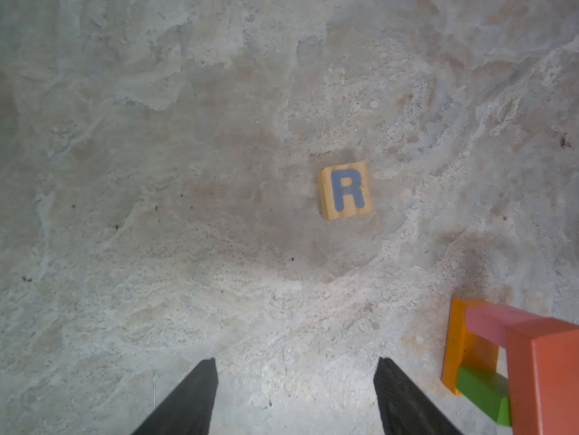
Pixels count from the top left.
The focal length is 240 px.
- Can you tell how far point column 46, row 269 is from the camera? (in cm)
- 15.0 cm.
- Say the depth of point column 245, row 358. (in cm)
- 15.7 cm.
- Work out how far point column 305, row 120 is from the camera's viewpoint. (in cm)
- 16.5 cm.
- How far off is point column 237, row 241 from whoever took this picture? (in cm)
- 15.9 cm.
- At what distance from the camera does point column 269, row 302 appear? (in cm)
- 15.9 cm.
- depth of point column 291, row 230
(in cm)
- 16.2 cm.
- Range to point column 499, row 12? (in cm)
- 17.7 cm.
